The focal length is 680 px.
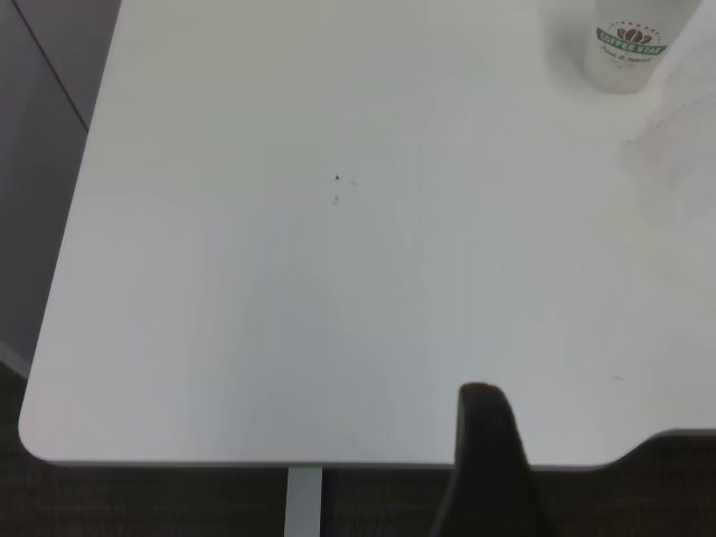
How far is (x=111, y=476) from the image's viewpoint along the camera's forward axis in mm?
1354

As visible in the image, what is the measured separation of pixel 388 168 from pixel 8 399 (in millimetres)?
1197

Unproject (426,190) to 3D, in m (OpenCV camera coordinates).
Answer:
(0.050, -0.071, 0.563)

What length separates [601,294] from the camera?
514mm

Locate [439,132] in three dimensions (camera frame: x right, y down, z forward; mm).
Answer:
(63, -125, 592)

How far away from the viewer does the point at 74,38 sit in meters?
1.109

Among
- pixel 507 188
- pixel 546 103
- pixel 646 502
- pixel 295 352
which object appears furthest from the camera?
pixel 646 502

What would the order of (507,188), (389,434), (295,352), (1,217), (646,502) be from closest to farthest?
1. (389,434)
2. (295,352)
3. (507,188)
4. (1,217)
5. (646,502)

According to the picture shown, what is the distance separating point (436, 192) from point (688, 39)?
0.948 ft

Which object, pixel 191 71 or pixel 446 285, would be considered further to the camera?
pixel 191 71

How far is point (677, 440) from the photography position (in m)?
1.333

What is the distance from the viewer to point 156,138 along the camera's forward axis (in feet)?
1.955

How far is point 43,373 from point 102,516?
94.8 centimetres

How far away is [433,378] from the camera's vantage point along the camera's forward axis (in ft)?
1.595

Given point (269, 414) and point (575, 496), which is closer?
point (269, 414)

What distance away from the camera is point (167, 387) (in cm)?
48.9

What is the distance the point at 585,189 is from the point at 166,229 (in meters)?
0.340

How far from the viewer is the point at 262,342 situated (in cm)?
50.3

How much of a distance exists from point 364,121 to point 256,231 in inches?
5.55

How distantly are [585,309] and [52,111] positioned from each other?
893 mm

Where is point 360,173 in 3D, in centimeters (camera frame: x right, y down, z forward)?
(-0.4, -8.6, 57.3)

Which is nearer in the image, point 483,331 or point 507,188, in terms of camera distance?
point 483,331

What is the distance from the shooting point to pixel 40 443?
0.473 m
